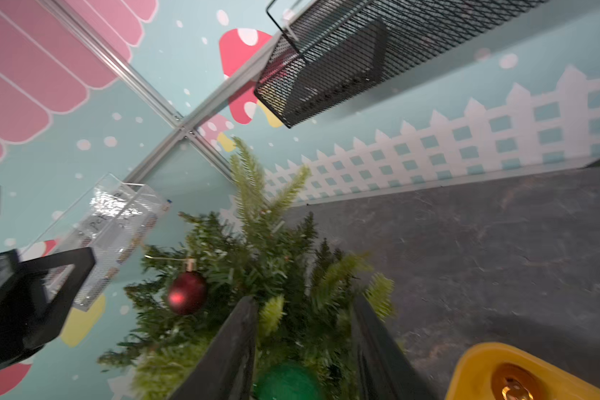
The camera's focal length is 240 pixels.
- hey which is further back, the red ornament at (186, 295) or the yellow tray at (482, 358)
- The yellow tray
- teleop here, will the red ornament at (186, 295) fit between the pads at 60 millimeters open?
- Yes
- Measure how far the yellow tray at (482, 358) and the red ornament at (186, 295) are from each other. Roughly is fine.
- 34 centimeters
